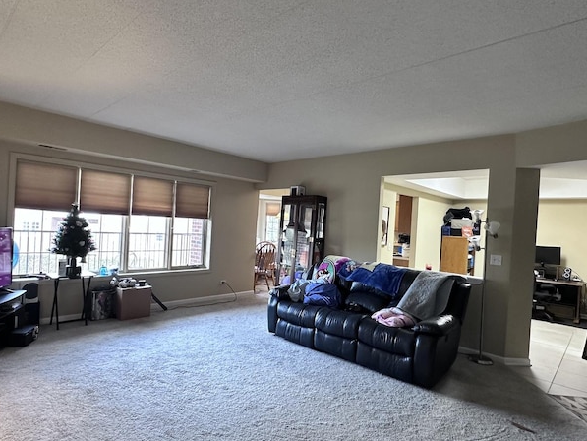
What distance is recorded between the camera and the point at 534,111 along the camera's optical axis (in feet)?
10.6

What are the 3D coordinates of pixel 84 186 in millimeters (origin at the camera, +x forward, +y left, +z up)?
(4740, 2847, 460)

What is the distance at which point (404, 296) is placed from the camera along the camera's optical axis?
389cm

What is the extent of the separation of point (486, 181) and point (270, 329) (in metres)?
5.37

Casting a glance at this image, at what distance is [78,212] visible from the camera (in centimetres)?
444

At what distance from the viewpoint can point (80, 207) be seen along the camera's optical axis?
4.71m

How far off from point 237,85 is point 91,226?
3349 mm

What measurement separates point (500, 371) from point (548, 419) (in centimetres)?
95

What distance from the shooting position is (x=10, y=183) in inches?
162

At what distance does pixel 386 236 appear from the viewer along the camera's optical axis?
6336 mm

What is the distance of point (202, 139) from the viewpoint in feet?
16.4

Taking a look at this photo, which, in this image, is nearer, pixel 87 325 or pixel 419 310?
pixel 419 310

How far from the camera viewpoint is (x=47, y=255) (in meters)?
4.58

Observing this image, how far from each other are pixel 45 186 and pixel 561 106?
18.5 ft

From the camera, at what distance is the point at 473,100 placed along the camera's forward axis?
3.04m

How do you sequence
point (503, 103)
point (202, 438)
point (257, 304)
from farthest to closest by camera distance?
point (257, 304) → point (503, 103) → point (202, 438)

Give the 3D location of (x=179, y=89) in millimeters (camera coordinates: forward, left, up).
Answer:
(3099, 1006, 1155)

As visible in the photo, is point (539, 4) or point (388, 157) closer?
point (539, 4)

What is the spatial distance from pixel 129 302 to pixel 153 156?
6.79 feet

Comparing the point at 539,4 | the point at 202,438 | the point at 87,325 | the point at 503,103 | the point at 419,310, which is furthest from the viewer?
the point at 87,325

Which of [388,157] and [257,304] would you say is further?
[257,304]

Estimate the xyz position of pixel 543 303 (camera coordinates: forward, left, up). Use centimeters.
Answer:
(630, -444, -148)

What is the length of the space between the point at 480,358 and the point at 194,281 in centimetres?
431
